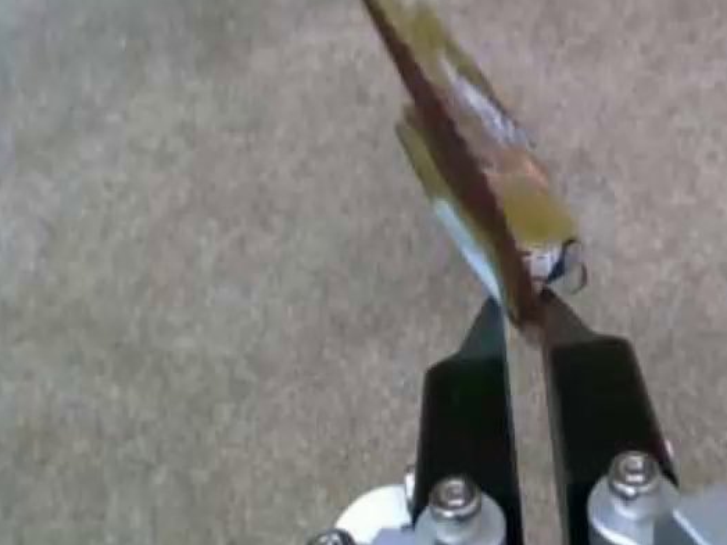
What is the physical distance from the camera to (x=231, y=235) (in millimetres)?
315

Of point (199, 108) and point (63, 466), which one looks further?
point (199, 108)

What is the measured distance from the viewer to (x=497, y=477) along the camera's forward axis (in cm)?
8.9

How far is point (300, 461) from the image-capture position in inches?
10.07

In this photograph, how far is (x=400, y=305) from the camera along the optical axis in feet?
0.90

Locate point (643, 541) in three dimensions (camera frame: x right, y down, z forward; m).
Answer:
(0.032, 0.023, 0.076)

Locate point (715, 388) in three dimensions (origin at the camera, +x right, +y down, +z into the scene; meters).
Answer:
(0.122, 0.031, 0.222)

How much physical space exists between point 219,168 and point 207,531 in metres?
0.13

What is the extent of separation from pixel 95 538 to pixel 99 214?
12.2 cm

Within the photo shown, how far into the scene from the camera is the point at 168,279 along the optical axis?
1.026 feet

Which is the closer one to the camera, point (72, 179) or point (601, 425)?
point (601, 425)

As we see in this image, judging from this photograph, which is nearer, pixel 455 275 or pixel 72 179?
pixel 455 275

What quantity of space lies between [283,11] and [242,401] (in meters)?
0.18

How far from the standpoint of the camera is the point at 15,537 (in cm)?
27.6

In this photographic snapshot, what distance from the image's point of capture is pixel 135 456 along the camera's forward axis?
0.907ft

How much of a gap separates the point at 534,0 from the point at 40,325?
25.3 centimetres

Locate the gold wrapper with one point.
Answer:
(480,151)

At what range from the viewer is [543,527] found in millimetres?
219
